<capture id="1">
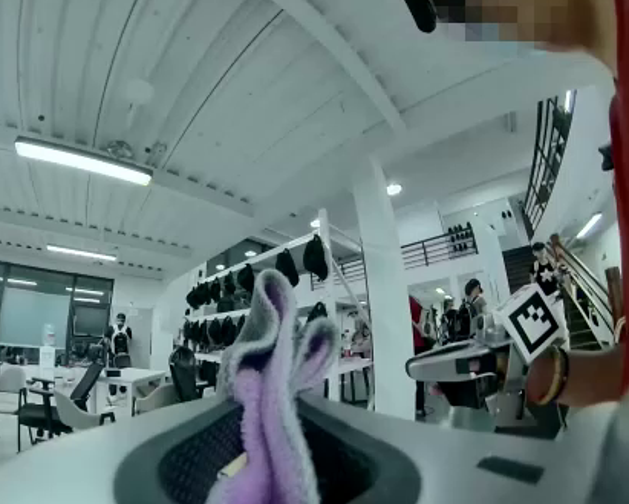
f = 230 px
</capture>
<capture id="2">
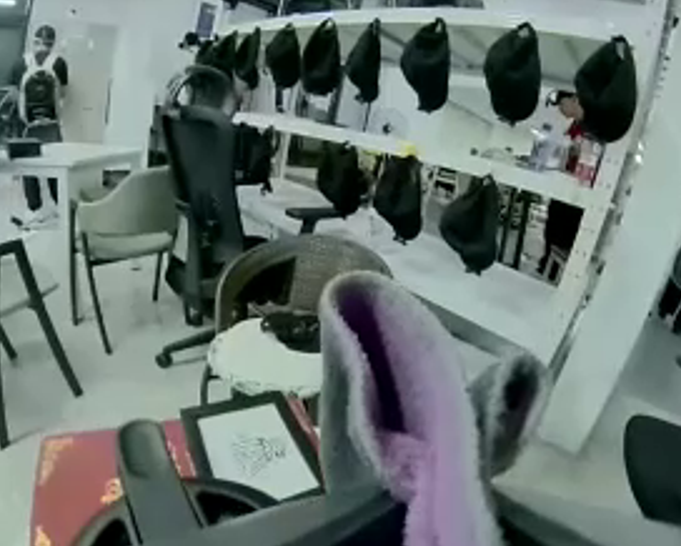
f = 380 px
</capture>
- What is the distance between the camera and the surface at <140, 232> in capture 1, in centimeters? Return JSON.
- {"estimate_cm": 311}
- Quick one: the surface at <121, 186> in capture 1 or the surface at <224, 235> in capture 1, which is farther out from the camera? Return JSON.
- {"estimate": "surface at <224, 235> in capture 1"}
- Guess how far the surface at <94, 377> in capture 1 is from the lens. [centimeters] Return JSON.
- {"estimate_cm": 121}
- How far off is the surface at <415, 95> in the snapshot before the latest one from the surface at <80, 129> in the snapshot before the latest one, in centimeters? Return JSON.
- {"estimate_cm": 278}
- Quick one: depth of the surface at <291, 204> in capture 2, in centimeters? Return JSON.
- {"estimate_cm": 161}
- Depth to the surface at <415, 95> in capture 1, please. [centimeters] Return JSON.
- {"estimate_cm": 166}
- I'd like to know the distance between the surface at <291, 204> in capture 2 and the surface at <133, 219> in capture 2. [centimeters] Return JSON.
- {"estimate_cm": 63}
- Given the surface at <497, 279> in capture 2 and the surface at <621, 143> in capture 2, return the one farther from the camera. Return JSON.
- {"estimate": "surface at <497, 279> in capture 2"}
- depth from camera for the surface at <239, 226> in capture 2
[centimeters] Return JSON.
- {"estimate_cm": 129}
